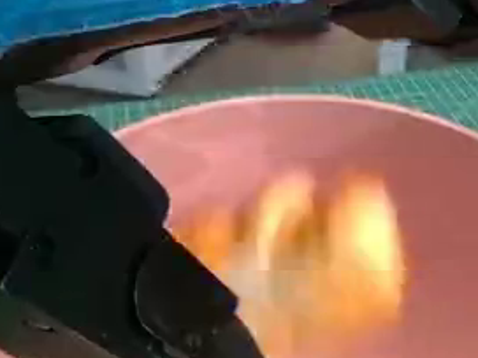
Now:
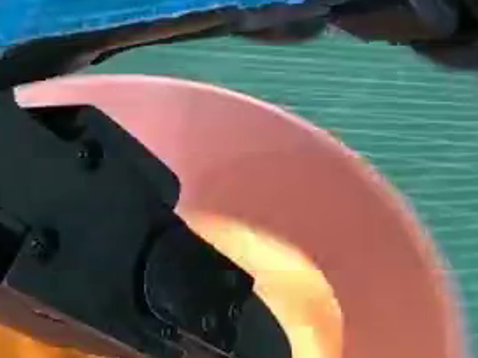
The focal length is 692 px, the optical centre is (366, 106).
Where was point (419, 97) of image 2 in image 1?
out of view
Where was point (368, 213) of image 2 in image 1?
out of view
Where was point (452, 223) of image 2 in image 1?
out of view
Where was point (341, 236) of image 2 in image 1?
[476, 215]
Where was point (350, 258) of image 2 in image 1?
out of view
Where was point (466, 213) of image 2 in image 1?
out of view
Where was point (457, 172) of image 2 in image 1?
out of view
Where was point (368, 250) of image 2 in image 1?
out of view
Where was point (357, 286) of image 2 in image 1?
out of view
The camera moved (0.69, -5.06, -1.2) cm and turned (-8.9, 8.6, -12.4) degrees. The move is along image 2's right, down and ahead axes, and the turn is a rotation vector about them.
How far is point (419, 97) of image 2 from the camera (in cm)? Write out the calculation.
Match in image 1: out of view, so can't triangulate
Depth by eye ≈ 48.8 cm
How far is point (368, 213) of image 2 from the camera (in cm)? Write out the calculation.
Match in image 1: out of view, so can't triangulate
Depth by eye ≈ 28.6 cm
